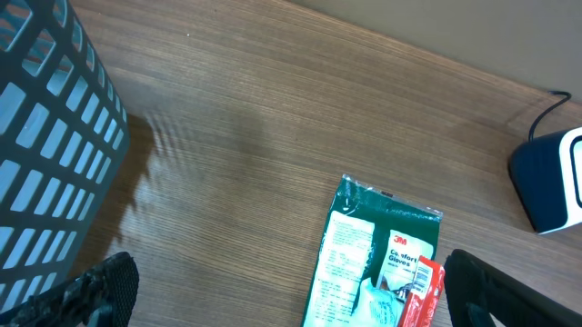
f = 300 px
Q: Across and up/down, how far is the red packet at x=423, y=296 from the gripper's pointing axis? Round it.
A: Right by 15 cm; down by 20 cm.
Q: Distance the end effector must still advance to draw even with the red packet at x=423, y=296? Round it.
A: 16 cm.
